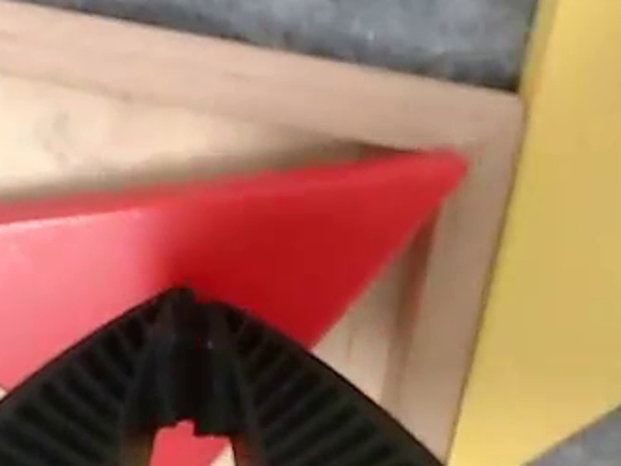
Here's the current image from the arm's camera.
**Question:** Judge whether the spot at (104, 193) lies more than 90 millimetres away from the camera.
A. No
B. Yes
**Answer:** B

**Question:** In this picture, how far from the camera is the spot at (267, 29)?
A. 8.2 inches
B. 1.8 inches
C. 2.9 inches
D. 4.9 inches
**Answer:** D

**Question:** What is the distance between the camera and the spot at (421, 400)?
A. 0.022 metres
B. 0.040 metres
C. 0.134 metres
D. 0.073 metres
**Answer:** C

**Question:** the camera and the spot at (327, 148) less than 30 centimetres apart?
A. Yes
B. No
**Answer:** A

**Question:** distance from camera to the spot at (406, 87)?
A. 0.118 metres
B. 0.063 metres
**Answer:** A

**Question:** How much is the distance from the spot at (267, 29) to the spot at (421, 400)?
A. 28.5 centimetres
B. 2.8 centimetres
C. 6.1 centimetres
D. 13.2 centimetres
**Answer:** C

